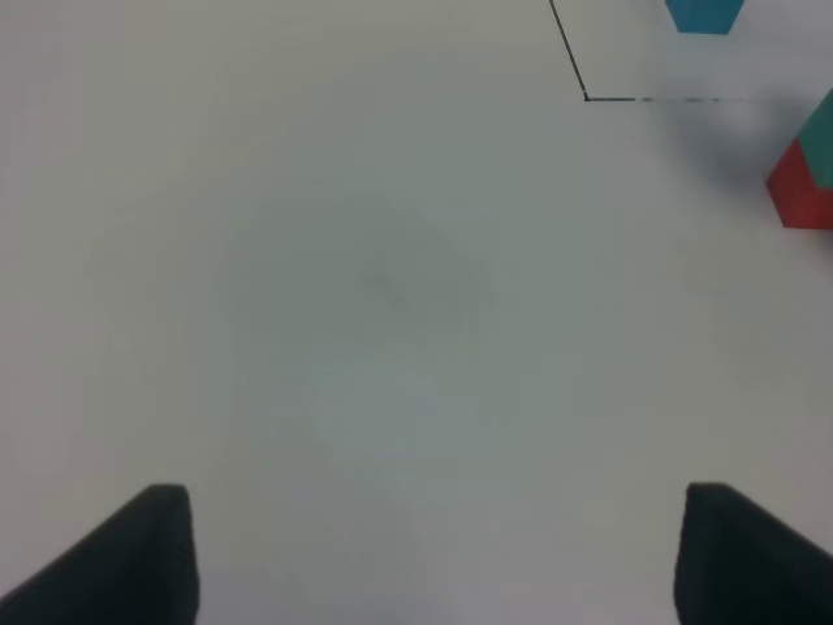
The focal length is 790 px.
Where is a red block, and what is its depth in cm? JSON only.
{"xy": [805, 205], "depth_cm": 47.8}
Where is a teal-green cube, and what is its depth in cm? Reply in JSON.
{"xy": [816, 133], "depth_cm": 46.3}
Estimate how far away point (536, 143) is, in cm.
51.3
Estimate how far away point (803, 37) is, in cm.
60.6
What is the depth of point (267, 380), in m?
0.40
